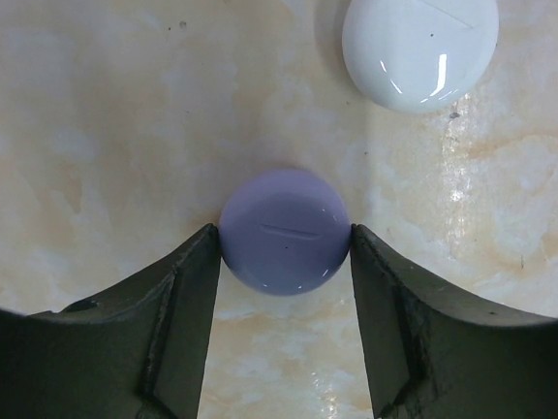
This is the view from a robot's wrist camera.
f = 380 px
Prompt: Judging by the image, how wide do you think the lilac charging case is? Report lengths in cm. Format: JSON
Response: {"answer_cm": 4.7}

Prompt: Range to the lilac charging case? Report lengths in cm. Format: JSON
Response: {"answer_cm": 13.2}

